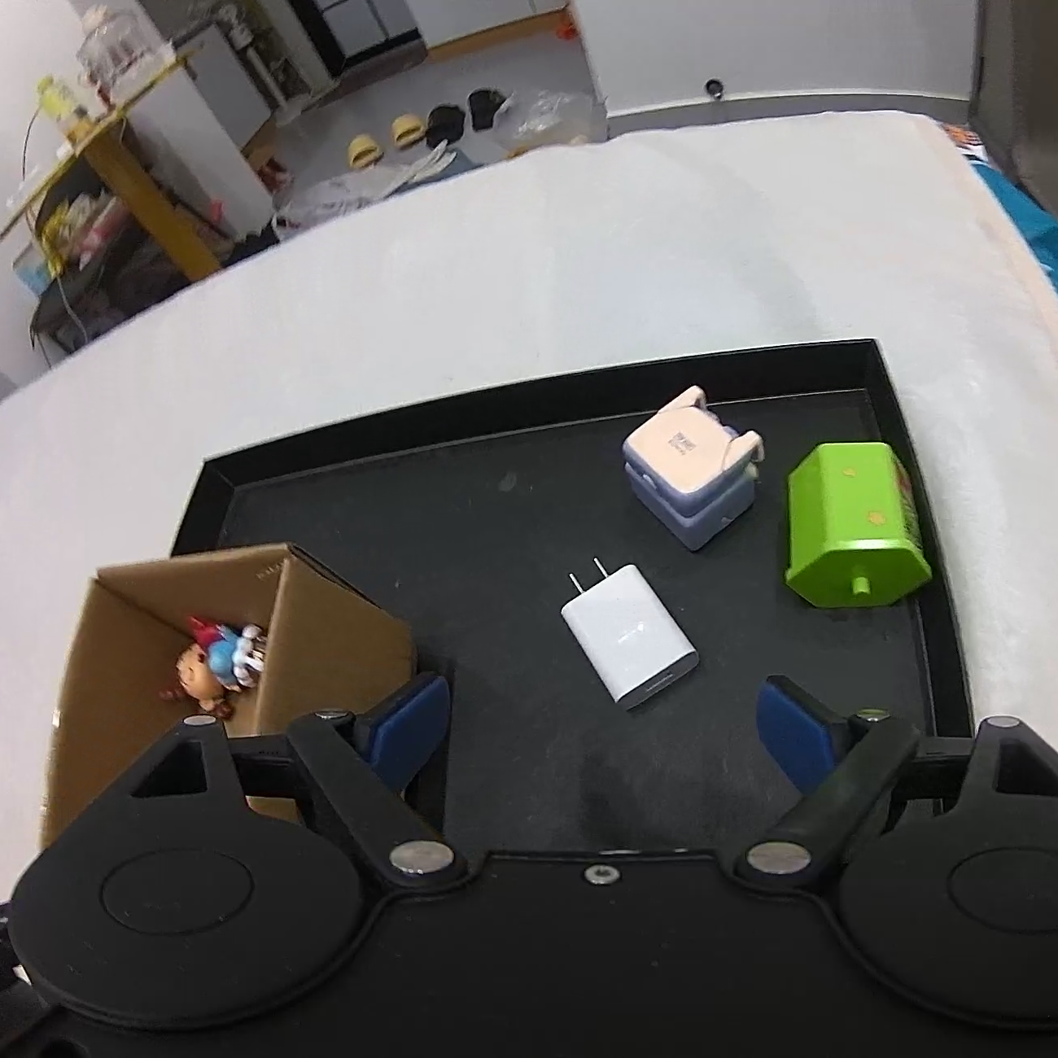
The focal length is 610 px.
- For an observer opposite the camera and looking at it, does the green block at pixel (x=853, y=525) appear to the right of the white plug charger?
- no
- If someone named the wrong side of the white plug charger for the green block at pixel (x=853, y=525) from the camera's view, which side would the error say: left or right?
- left
